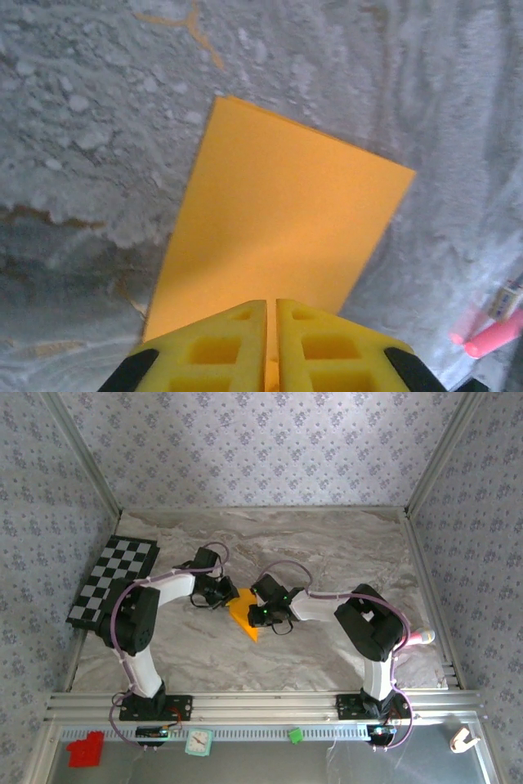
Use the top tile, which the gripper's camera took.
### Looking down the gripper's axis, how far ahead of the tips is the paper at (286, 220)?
0.030 m.

